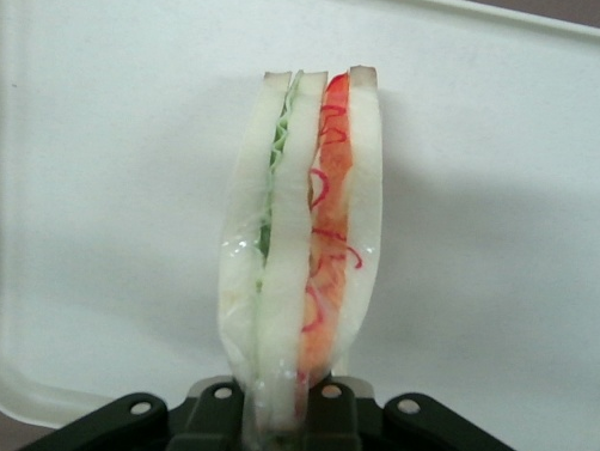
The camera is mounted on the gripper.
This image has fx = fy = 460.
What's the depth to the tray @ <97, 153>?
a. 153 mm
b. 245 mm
b
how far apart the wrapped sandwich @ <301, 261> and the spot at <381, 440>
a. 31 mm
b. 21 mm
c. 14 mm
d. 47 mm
d
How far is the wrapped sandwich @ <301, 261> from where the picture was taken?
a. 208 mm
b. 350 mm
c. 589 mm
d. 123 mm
d
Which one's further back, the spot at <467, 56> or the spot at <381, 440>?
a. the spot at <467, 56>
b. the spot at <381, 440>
a
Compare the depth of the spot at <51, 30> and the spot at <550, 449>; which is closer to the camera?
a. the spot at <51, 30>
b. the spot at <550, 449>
a
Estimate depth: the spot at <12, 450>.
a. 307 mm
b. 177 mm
a
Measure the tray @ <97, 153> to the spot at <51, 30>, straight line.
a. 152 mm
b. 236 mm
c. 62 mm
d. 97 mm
c
